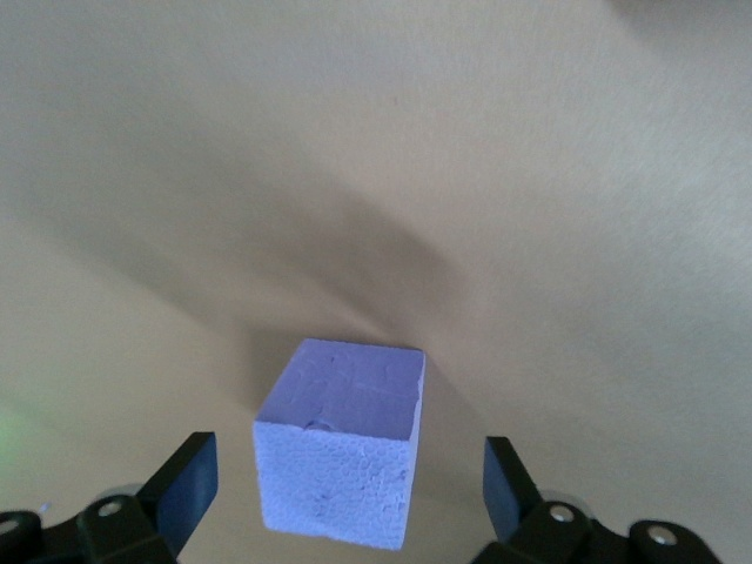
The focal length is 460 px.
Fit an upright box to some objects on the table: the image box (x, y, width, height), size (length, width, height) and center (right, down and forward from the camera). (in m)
1. blue foam cube: [253, 340, 172, 210]; [0.060, 0.059, 0.059]; [-0.012, 0.066, 0.199] m

